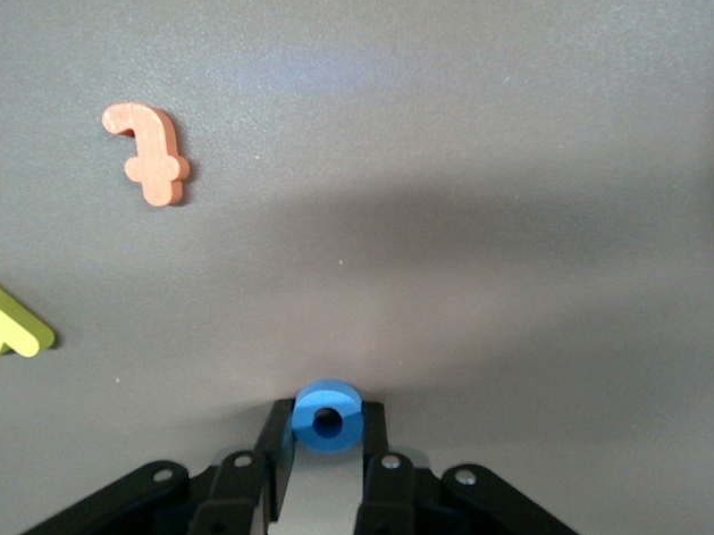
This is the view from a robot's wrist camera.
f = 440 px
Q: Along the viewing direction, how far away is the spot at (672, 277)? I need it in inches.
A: The spot at (672, 277) appears at a camera distance of 5.7in.
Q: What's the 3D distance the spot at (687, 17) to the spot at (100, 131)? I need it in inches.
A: The estimated distance from the spot at (100, 131) to the spot at (687, 17) is 7.1in.
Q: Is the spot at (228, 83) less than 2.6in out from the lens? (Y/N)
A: N
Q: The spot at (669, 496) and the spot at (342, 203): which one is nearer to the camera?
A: Depth-wise, of the spot at (669, 496) and the spot at (342, 203), the nearer is the spot at (342, 203).
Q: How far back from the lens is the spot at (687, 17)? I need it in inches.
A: Along the camera's viewing axis, the spot at (687, 17) is 5.0in out.
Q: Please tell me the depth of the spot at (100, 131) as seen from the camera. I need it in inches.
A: Measured from the camera, the spot at (100, 131) is 5.4in away.
